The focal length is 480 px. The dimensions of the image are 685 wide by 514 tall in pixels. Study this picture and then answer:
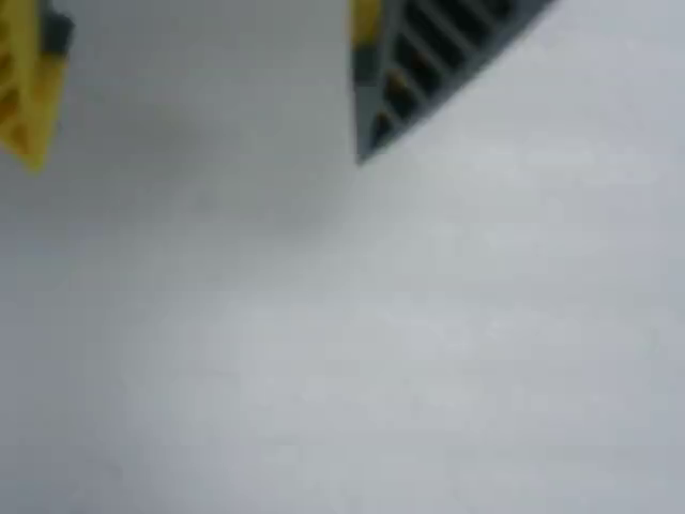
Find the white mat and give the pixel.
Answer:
(374, 322)

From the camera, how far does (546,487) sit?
0.135 m
